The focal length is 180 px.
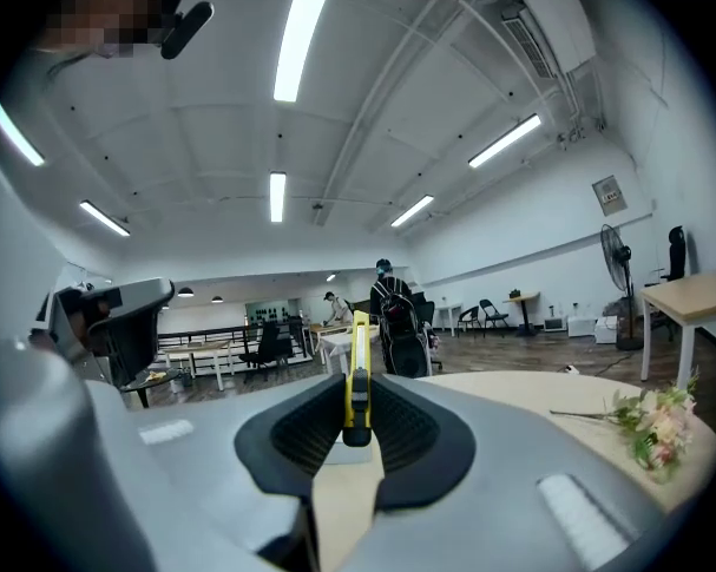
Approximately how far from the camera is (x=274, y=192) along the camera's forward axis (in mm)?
2259

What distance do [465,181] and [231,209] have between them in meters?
5.426

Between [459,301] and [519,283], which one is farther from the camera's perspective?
[459,301]

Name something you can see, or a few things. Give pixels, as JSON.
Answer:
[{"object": "utility knife", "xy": [356, 380]}]

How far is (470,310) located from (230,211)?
20.065ft

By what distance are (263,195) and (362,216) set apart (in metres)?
2.571

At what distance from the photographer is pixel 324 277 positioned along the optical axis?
6.403 meters

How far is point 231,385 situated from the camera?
247.0 centimetres

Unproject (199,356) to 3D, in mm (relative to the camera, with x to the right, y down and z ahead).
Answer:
(-3701, 1665, 3202)

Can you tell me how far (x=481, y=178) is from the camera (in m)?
3.167

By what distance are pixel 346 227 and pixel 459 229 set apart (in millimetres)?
3136

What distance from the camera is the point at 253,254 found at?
12.510ft

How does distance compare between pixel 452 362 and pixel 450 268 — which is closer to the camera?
pixel 452 362

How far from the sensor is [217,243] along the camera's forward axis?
3.457 m

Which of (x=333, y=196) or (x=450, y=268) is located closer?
(x=333, y=196)

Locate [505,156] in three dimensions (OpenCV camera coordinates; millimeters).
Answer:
(2894, -2548, 2406)

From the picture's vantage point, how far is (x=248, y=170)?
2.566 metres

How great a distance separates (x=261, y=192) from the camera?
3199 mm
